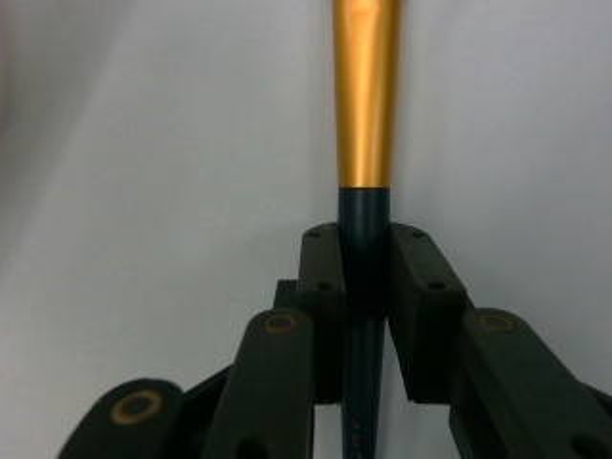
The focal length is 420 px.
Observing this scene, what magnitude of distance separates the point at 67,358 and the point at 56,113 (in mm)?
73

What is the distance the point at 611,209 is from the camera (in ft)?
0.334

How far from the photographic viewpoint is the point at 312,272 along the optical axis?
0.074 meters

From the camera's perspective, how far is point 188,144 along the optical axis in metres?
0.114

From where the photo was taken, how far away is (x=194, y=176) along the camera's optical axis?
116 mm

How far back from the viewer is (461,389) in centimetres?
6.3

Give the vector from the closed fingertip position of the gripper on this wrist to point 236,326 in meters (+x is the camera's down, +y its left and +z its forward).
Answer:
(0.021, 0.036, 0.009)

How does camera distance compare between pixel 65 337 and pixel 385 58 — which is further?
pixel 65 337

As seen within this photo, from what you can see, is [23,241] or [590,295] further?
[23,241]

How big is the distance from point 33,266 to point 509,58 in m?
0.145

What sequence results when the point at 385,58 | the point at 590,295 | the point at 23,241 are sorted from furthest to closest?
1. the point at 23,241
2. the point at 590,295
3. the point at 385,58

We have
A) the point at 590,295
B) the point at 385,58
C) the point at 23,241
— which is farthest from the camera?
the point at 23,241

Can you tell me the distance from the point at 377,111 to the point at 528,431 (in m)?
0.065

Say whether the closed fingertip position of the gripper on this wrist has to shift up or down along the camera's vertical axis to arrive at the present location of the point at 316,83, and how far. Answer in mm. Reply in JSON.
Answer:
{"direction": "up", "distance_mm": 45}

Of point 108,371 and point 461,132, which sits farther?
point 108,371

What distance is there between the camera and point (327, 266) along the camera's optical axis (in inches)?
3.01

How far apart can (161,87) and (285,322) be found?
0.080 metres

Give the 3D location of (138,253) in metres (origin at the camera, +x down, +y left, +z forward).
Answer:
(0.007, 0.048, 0.122)

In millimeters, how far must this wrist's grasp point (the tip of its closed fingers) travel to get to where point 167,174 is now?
59

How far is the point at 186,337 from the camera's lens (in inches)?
4.91

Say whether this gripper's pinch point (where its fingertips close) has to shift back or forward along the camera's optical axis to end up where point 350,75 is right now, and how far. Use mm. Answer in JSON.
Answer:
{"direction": "back", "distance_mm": 26}

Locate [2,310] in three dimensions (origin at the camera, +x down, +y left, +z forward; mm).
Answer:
(25, 93, 132)

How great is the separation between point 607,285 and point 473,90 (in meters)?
0.063

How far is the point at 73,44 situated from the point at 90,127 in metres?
0.022

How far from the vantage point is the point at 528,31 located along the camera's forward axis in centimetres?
9.8

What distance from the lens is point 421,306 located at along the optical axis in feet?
0.223

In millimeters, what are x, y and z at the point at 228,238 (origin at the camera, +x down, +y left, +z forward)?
(2, 21, 117)
